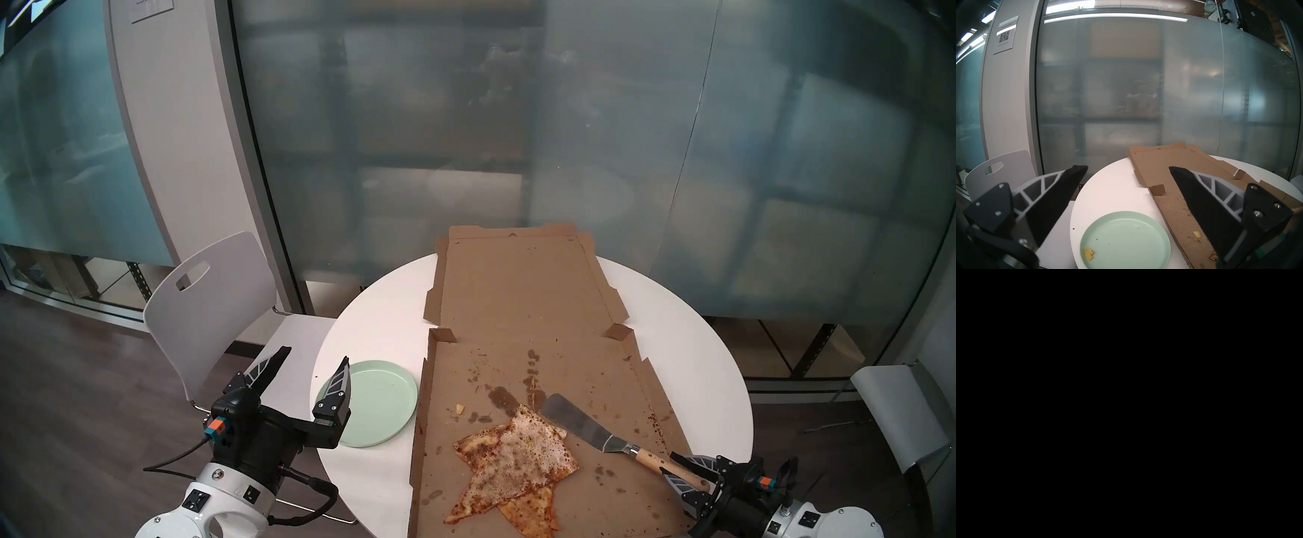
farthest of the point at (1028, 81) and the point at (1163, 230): The point at (1028, 81)
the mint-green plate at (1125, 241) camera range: 26.0 cm
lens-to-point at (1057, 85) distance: 85.7 cm
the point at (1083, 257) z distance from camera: 20.8 cm
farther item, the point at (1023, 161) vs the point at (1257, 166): The point at (1257, 166)
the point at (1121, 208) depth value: 37.6 cm
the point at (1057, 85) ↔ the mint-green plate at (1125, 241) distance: 95.7 cm
